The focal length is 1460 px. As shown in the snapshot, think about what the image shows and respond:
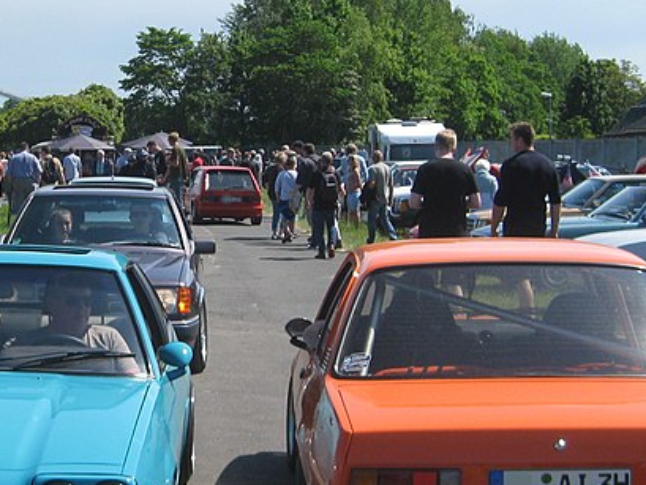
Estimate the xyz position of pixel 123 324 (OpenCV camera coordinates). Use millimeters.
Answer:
(-879, 363, 6425)

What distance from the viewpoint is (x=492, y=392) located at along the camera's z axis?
5.61 metres

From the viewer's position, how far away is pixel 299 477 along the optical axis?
6.29 metres

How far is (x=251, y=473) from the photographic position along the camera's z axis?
8306 millimetres

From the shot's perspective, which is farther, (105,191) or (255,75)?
(255,75)

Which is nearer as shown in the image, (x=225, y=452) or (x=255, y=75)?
(x=225, y=452)

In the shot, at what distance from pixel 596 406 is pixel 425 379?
2.37 ft

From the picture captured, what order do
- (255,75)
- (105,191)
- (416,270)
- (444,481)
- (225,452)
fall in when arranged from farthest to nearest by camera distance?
(255,75)
(105,191)
(225,452)
(416,270)
(444,481)

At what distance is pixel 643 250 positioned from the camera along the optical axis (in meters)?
15.9

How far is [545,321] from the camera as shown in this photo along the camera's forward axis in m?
6.11

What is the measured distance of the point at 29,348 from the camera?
6.13 m

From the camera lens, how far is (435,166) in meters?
14.1

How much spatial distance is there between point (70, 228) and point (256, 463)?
204 inches

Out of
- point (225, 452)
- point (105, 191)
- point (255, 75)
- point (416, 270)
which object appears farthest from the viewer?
point (255, 75)

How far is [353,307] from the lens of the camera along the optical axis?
6216mm

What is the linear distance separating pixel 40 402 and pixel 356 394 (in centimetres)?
121

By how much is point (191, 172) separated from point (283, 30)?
2825cm

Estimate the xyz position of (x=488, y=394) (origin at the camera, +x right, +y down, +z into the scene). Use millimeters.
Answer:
(620, 570, 5590)

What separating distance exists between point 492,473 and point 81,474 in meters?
1.41

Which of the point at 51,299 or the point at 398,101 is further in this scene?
the point at 398,101

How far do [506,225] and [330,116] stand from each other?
182ft

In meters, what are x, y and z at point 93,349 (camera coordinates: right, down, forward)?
(-0.97, 0.46, 6.17)

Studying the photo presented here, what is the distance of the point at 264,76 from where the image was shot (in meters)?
68.4
